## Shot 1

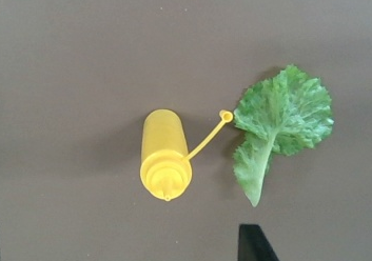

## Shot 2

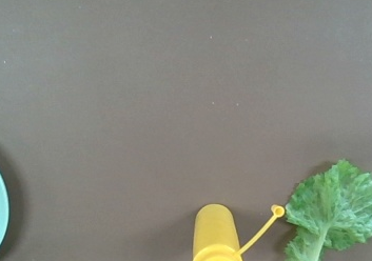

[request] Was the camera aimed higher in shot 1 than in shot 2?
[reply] No
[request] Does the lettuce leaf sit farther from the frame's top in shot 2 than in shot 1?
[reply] Yes
